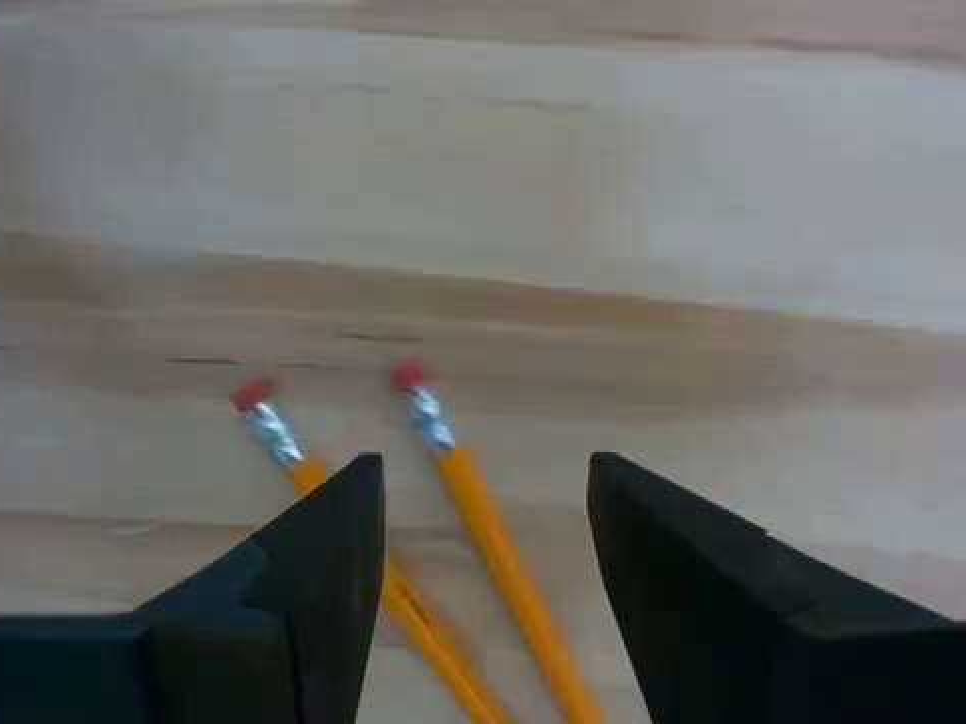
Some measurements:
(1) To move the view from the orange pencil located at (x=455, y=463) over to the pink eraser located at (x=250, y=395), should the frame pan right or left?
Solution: left
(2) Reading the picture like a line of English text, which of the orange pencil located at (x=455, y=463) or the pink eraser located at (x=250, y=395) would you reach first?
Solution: the pink eraser
